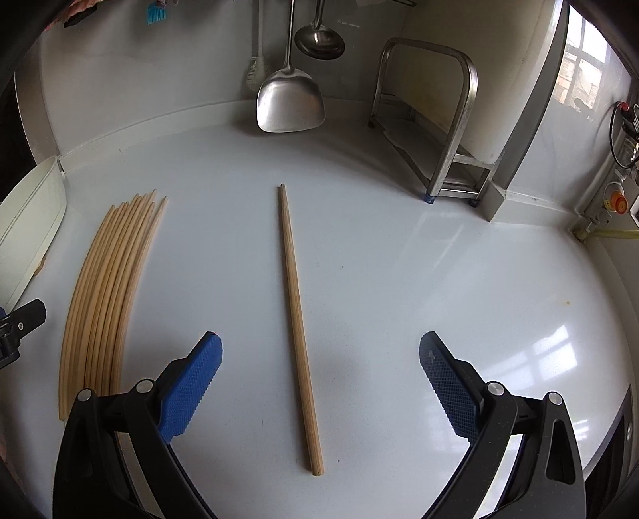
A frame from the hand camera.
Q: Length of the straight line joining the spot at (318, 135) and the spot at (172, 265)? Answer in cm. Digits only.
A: 26.7
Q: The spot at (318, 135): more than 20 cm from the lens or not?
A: Yep.
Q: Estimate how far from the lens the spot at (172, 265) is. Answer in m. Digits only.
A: 0.169
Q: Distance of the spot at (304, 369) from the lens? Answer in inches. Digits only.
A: 5.2
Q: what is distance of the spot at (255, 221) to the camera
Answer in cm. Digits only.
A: 20.2
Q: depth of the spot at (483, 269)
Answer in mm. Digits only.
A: 192
